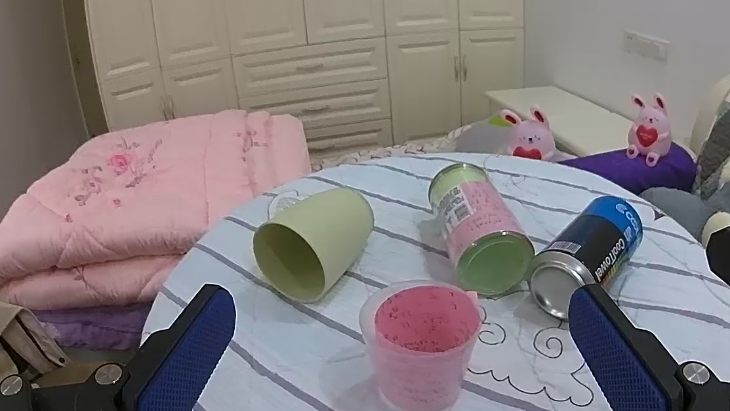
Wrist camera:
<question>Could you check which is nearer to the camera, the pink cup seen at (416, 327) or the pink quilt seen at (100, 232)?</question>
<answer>The pink cup</answer>
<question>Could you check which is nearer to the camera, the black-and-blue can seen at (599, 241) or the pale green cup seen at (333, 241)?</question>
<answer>The black-and-blue can</answer>
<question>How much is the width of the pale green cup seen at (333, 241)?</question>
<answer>7.1 cm</answer>
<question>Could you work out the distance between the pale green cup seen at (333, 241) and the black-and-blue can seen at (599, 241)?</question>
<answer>21.1 cm</answer>
